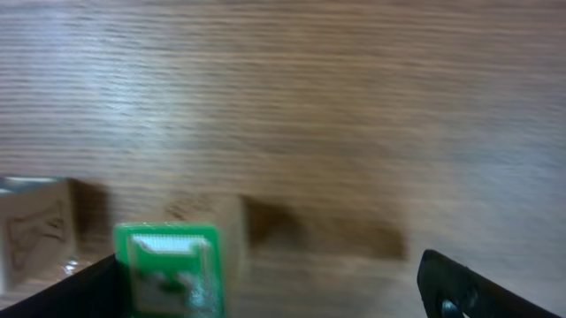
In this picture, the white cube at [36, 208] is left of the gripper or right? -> left
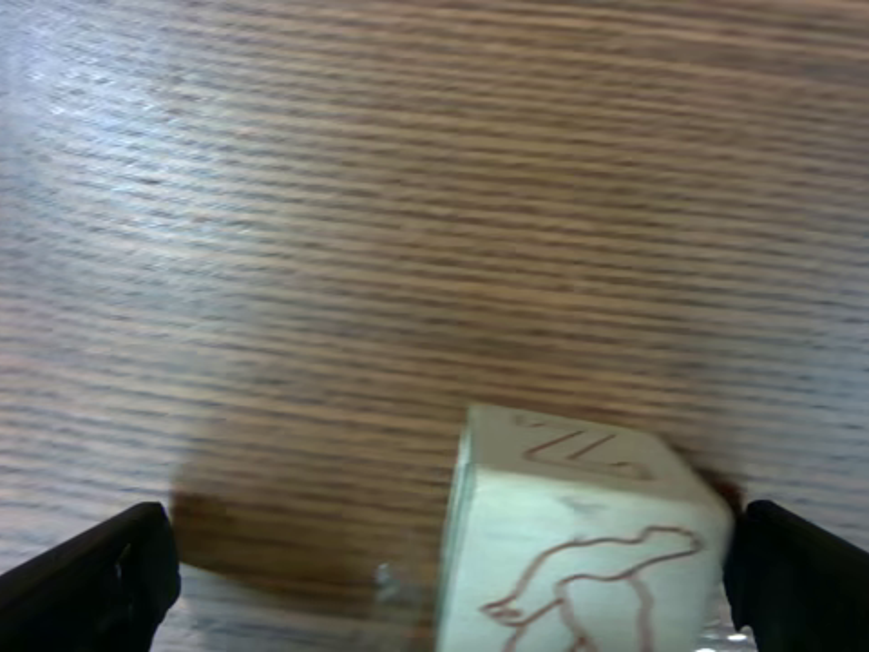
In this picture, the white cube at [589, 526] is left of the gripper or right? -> right
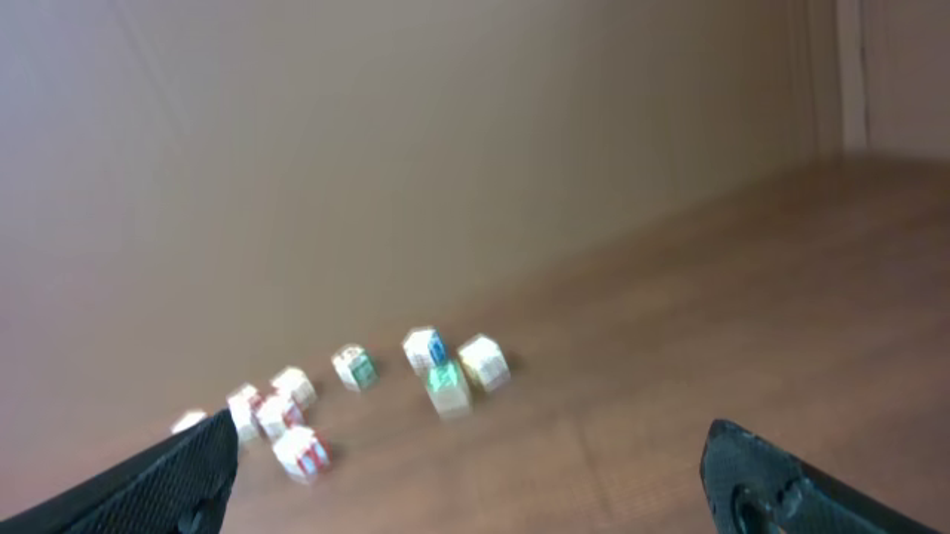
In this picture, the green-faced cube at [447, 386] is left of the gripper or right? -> left
